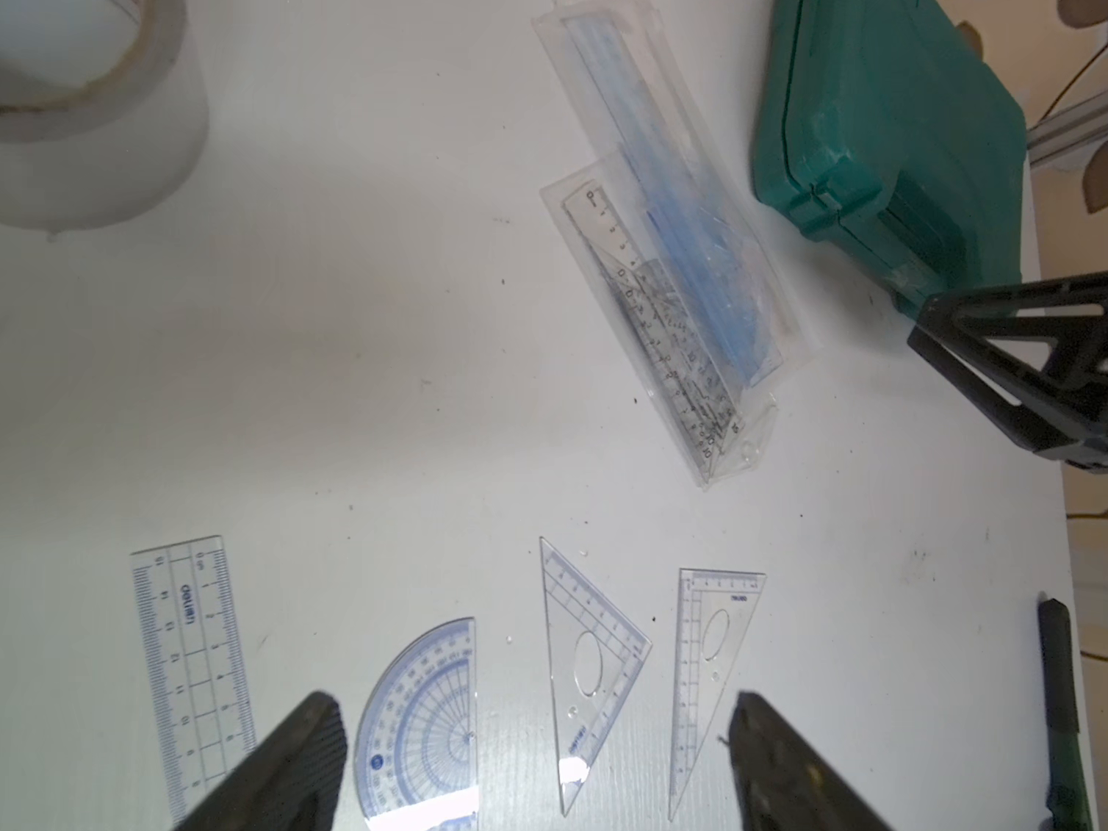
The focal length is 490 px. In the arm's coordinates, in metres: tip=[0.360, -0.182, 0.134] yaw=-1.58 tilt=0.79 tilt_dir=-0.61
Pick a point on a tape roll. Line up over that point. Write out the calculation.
Tape roll: at (70, 157)
Where the gripper would land: (390, 616)
Gap right in the image ≈ -0.102 m
Gap up in the image ≈ 0.130 m
Image right, in the arm's axes = (cos(yaw), sin(yaw)) = (cos(-1.58), sin(-1.58)) = (-0.009, -1.000)
Image up, in the arm's axes = (-sin(yaw), cos(yaw)) = (1.000, -0.009)
Move = gap right × image right + gap up × image up = -0.102 × (-0.009, -1.000) + 0.130 × (1.000, -0.009) = (0.131, 0.101) m
Goal = tip + move = (0.360, -0.182) + (0.131, 0.101) = (0.491, -0.081) m
Distance to move = √(0.131² + 0.101²) = 0.165 m
Lined up already (within 0.02 m)? 0.165 ≥ 0.02, so no
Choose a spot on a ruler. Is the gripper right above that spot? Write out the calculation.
Ruler: at (178, 574)
Where the gripper would land: (390, 616)
Gap right in the image ≈ -0.072 m
Gap up in the image ≈ 0.019 m
Image right, in the arm's axes = (cos(yaw), sin(yaw)) = (cos(-1.58), sin(-1.58)) = (-0.009, -1.000)
Image up, in the arm's axes = (-sin(yaw), cos(yaw)) = (1.000, -0.009)
Move = gap right × image right + gap up × image up = -0.072 × (-0.009, -1.000) + 0.019 × (1.000, -0.009) = (0.020, 0.072) m
Goal = tip + move = (0.360, -0.182) + (0.020, 0.072) = (0.380, -0.110) m
Distance to move = √(0.020² + 0.072²) = 0.075 m
Lined up (within 0.02 m)? 0.075 ≥ 0.02, so no
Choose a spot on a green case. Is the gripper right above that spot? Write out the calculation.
Green case: at (893, 136)
Where the gripper would land: (390, 616)
Gap right in the image ≈ 0.279 m
Gap up in the image ≈ 0.256 m
Image right, in the arm's axes = (cos(yaw), sin(yaw)) = (cos(-1.58), sin(-1.58)) = (-0.009, -1.000)
Image up, in the arm's axes = (-sin(yaw), cos(yaw)) = (1.000, -0.009)
Move = gap right × image right + gap up × image up = 0.279 × (-0.009, -1.000) + 0.256 × (1.000, -0.009) = (0.253, -0.281) m
Goal = tip + move = (0.360, -0.182) + (0.253, -0.281) = (0.613, -0.463) m
Distance to move = √(0.253² + (-0.281)²) = 0.378 m
Lined up (within 0.02 m)? 0.378 ≥ 0.02, so no
